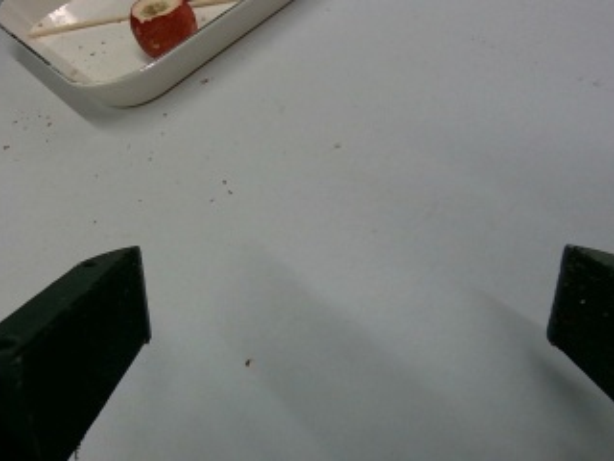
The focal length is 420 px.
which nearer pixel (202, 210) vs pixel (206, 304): Pixel (206, 304).
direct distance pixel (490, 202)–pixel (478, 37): 8.8 cm.
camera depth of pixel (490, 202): 13.1 cm.
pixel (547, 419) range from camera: 9.6 cm.
